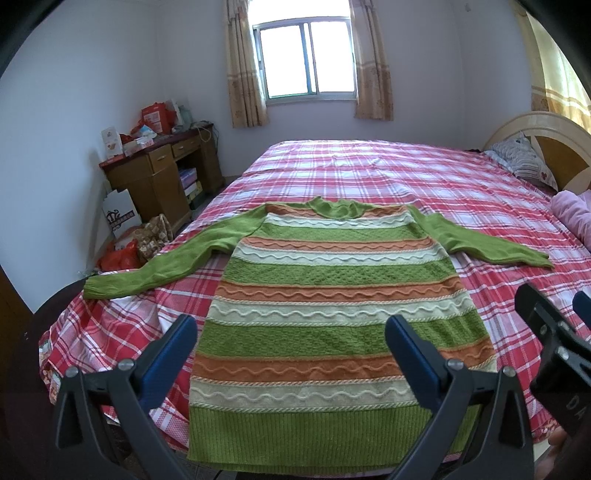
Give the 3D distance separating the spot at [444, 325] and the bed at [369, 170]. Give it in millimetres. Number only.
680
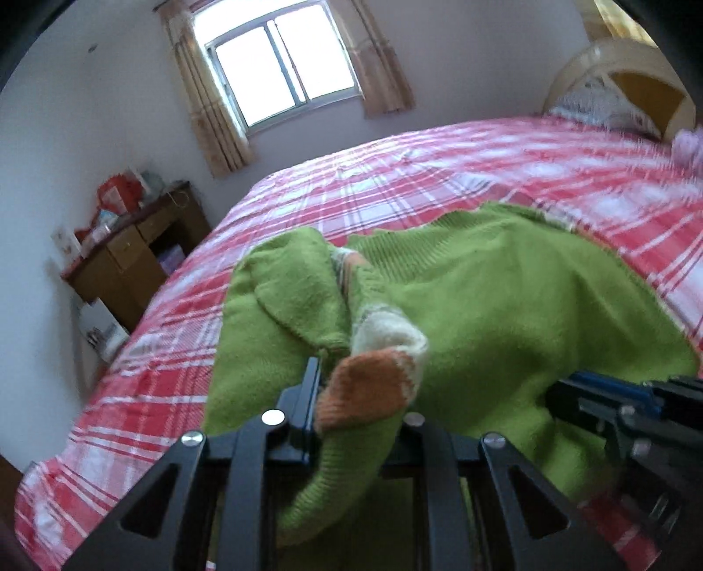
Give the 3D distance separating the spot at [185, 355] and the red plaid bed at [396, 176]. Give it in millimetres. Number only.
466
